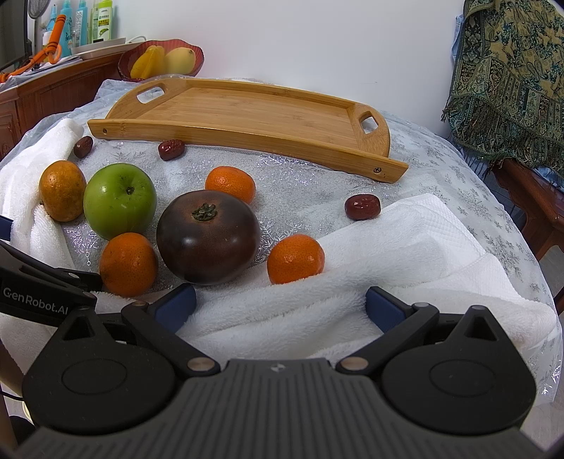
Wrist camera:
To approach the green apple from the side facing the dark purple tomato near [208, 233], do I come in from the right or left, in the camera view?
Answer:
right
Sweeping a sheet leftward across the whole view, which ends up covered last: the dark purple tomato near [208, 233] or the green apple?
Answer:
the green apple
